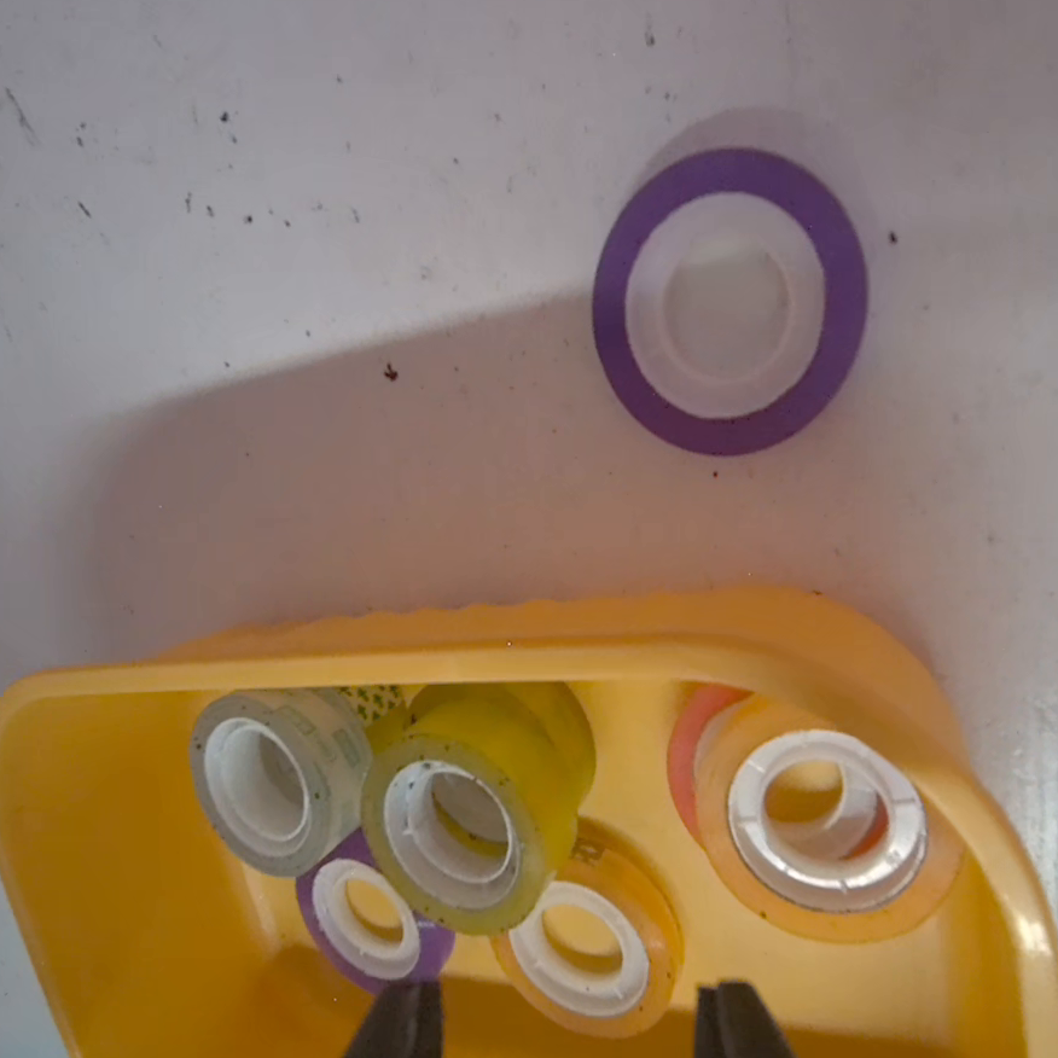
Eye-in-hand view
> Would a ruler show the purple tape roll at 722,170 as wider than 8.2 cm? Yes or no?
No
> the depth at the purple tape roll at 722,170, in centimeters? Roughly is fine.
15 cm
